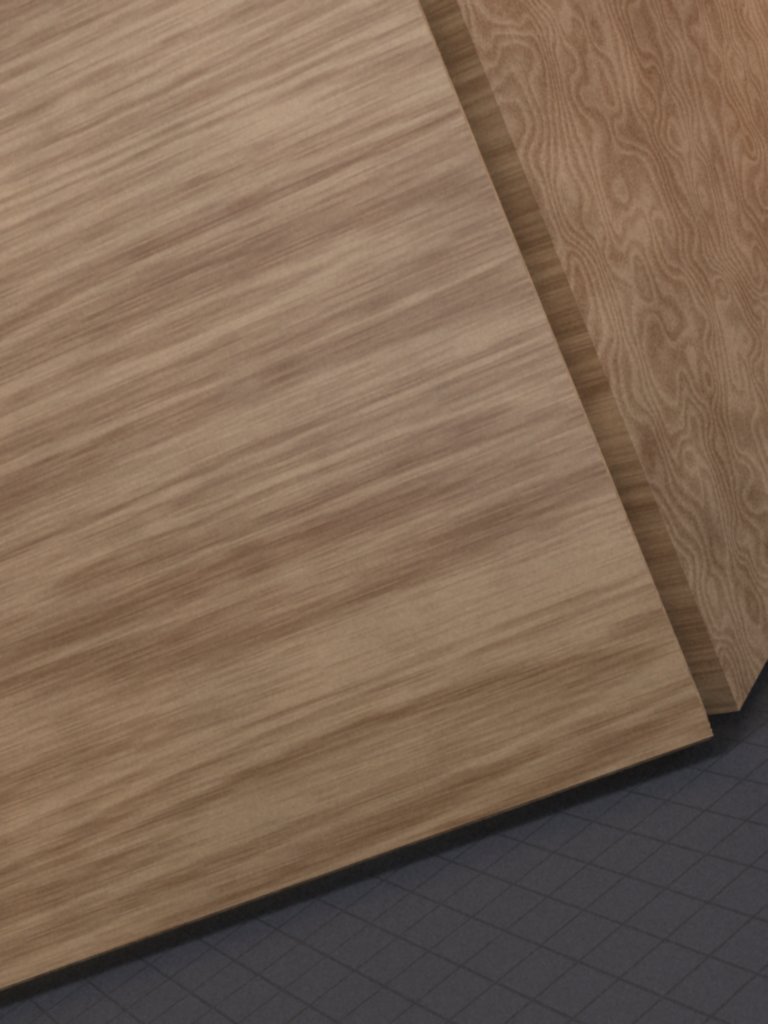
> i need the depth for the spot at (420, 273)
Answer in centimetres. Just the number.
25.5
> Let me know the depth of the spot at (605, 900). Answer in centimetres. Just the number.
24.9
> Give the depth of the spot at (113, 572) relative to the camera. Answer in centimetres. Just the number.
27.4
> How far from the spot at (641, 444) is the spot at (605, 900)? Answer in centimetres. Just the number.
8.0
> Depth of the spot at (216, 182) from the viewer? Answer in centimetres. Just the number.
25.3
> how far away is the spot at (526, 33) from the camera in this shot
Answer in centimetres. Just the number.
27.2
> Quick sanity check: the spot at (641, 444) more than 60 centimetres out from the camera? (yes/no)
No
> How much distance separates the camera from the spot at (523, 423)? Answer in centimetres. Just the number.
26.1
